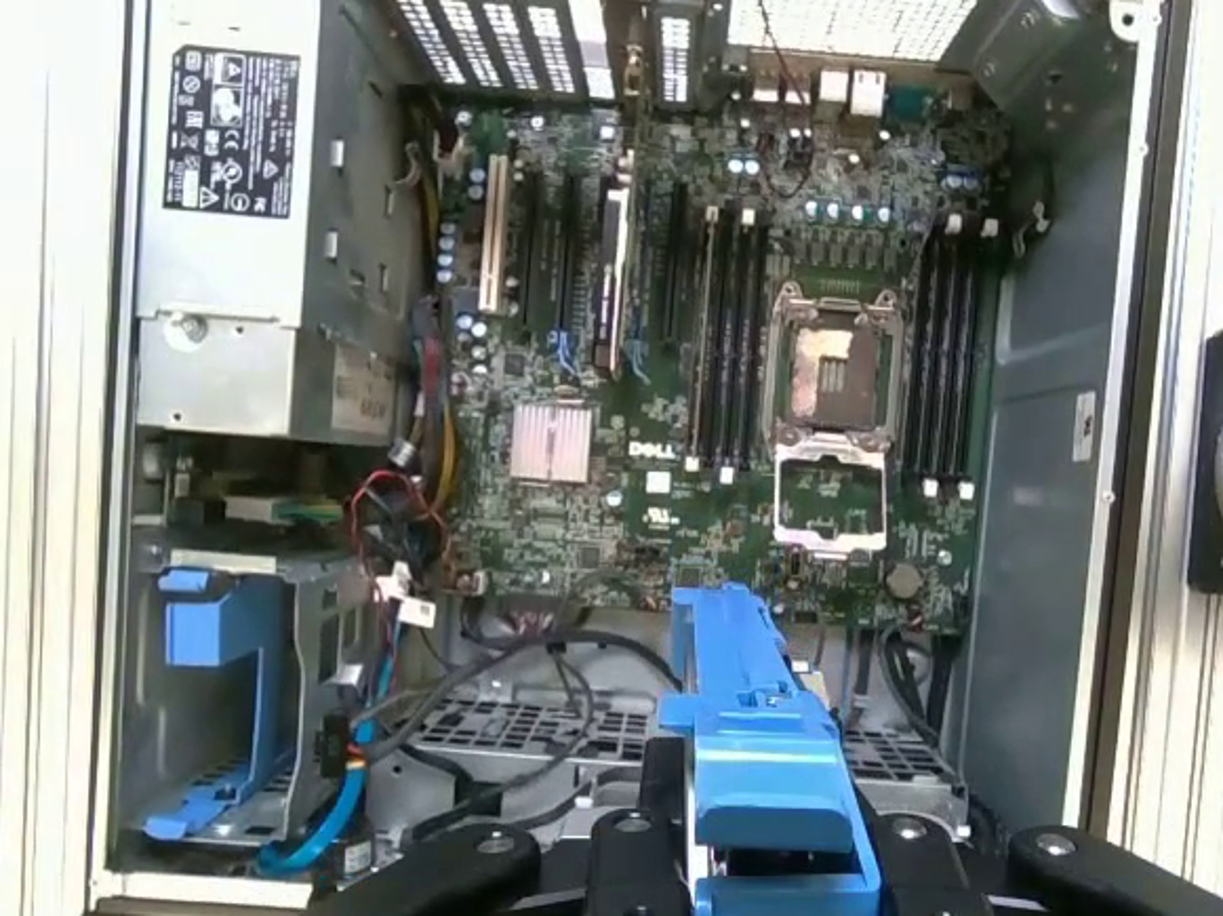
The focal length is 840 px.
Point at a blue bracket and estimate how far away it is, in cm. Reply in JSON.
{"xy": [773, 788], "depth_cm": 10.5}
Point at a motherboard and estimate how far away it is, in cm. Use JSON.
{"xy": [718, 321], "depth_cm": 48.0}
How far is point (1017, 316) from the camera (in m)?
0.47
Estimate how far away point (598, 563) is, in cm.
49.1
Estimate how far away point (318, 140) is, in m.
0.34
